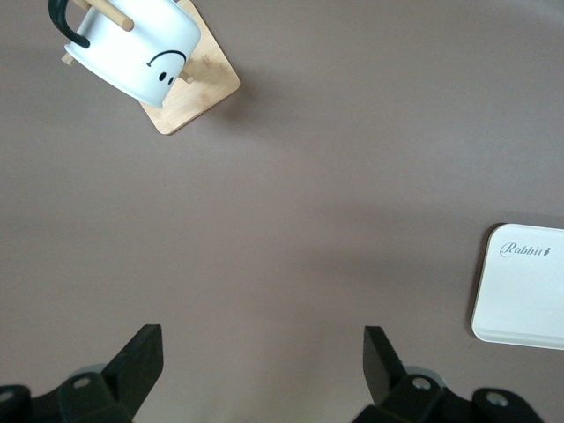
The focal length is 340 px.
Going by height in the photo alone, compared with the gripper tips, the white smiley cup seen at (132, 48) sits higher.
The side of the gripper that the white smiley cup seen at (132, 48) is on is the left.
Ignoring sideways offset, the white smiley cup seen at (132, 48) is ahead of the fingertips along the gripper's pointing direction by 0.14 m.
